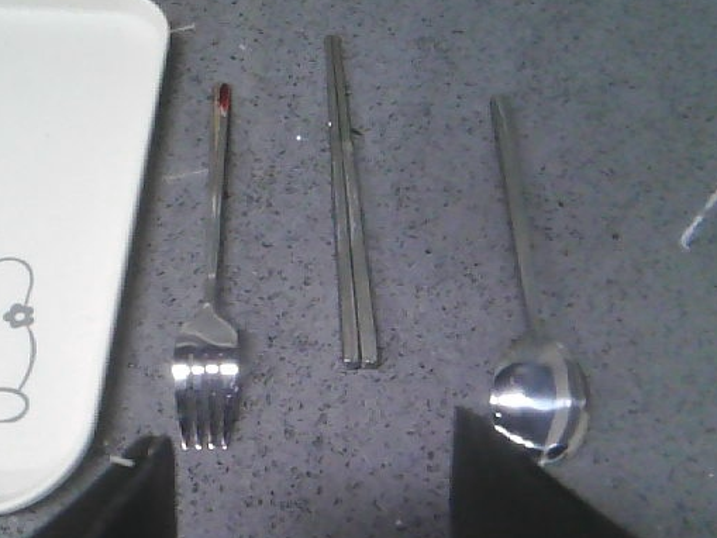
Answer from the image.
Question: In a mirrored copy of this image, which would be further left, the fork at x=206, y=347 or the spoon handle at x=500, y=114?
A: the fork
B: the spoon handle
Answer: B: the spoon handle

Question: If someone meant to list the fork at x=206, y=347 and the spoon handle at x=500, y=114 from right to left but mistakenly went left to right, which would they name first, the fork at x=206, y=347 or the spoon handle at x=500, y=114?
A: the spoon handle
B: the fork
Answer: B: the fork

